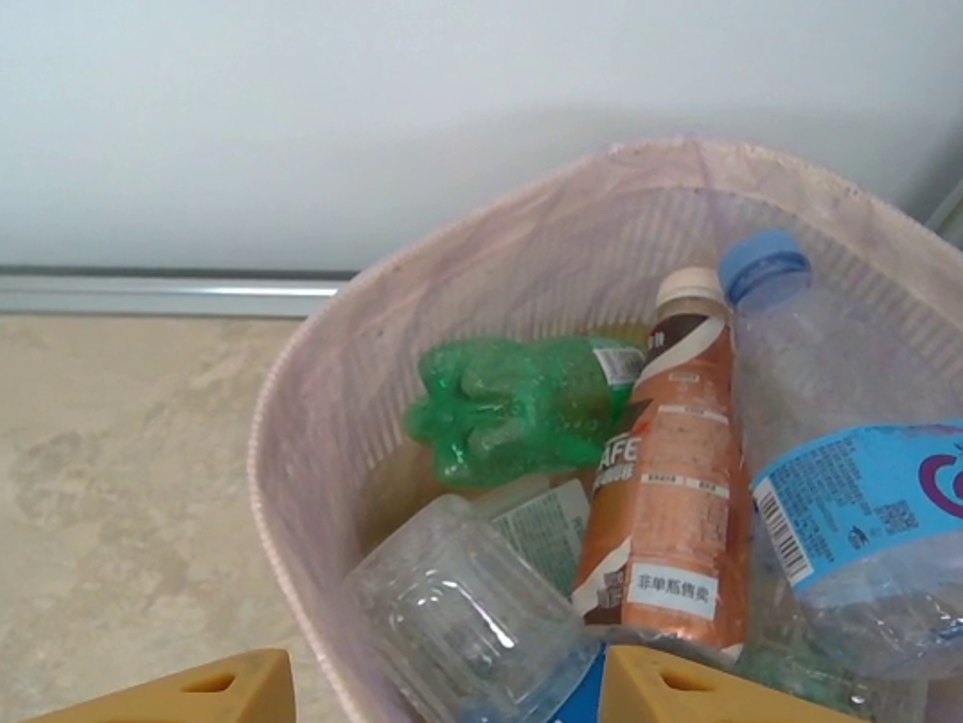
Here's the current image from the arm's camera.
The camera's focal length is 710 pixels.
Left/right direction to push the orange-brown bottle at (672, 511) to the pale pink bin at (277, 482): left.
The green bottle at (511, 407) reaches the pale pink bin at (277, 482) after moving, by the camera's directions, 8 cm to the left, 2 cm down and 5 cm back.
